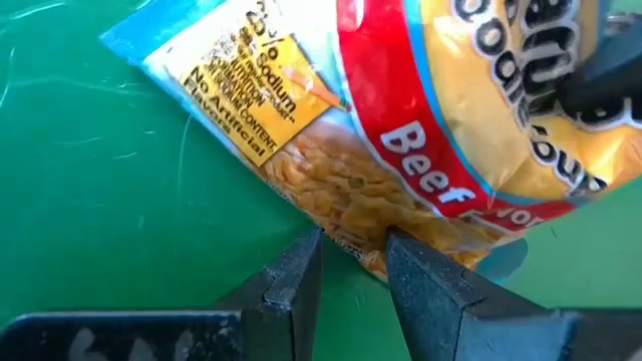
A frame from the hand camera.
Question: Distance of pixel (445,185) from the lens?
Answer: The depth is 7.9 centimetres.

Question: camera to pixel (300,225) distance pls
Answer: I'd estimate 10.1 centimetres.

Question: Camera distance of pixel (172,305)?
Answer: 8.8 centimetres.

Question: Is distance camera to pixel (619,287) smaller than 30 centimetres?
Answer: yes

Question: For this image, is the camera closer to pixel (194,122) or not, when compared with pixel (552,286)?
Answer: yes

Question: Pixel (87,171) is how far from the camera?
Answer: Approximately 8.4 centimetres.

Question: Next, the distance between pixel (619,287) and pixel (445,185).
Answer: I'd say 13.1 centimetres.

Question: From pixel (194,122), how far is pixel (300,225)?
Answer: roughly 4.4 centimetres

